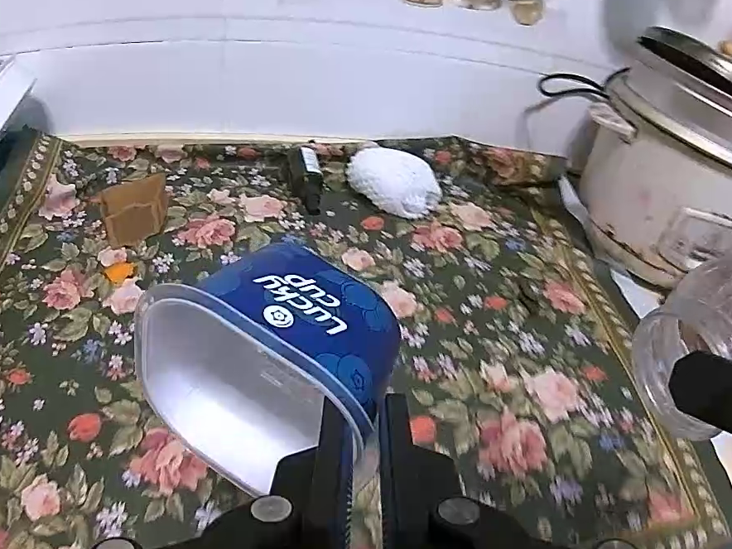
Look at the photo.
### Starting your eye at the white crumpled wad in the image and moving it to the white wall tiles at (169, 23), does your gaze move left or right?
Left.

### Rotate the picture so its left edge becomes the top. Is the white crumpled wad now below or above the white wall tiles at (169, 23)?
Below.

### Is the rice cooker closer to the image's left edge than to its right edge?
No.

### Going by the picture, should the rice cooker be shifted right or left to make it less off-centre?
Left.

